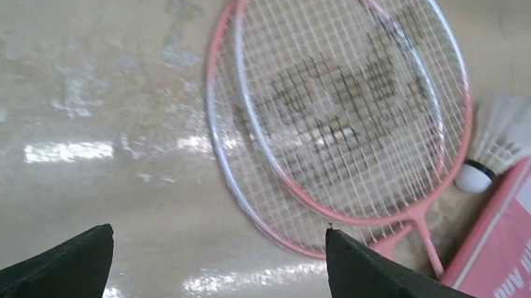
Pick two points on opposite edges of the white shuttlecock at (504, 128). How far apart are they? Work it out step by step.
True size ≈ 7.8 cm
Opposite edges: (486, 188), (515, 96)
Apparent size = √((515 − 486)² + (188 − 96)²) = 96 px
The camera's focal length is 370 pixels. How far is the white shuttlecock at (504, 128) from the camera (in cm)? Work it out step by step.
Distance = focal length × true size / apparent size = 370 × 7.8 / 96 = 30.1 cm
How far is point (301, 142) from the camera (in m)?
0.291
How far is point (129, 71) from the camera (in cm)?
27.3
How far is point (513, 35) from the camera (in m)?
0.346
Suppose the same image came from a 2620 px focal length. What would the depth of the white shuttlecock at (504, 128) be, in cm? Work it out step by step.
Distance = focal length × true size / apparent size = 2620 × 7.8 / 96 = 212.9 cm
